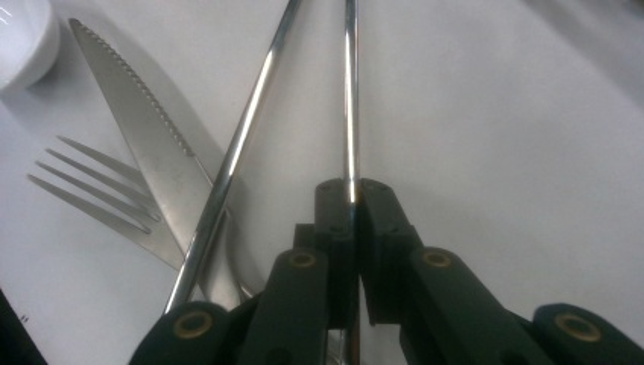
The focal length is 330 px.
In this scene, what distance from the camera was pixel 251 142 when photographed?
0.12m

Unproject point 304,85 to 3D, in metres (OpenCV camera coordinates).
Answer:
(-0.006, -0.036, 0.124)

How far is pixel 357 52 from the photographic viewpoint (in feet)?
0.40

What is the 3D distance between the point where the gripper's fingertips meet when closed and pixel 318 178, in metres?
0.01

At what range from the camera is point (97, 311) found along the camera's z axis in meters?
0.12

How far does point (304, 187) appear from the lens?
0.395 feet

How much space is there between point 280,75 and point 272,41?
0.01m

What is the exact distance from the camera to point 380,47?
12.2 cm

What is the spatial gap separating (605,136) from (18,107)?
22.5 cm

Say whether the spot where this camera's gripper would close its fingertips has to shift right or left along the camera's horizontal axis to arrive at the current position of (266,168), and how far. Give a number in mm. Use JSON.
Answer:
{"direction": "left", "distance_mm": 29}

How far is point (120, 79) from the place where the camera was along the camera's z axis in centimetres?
12.1

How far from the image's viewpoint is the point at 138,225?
12.5 centimetres

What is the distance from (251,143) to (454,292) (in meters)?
0.09

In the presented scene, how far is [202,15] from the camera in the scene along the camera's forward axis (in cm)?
13.2

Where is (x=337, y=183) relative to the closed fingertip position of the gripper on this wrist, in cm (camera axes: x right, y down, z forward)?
(-0.4, -0.6, -1.4)

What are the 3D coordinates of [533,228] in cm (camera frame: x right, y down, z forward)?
(7.1, 1.6, 11.0)

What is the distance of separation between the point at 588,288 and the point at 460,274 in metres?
0.08

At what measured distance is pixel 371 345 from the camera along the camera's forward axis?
0.10 m

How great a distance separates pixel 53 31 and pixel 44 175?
56 mm

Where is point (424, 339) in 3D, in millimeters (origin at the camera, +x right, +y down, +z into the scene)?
(19, 29, 61)

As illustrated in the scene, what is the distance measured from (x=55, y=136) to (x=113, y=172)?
0.03 meters

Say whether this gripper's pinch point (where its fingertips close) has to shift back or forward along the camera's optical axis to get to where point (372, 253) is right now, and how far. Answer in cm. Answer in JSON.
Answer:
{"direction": "back", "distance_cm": 3.8}
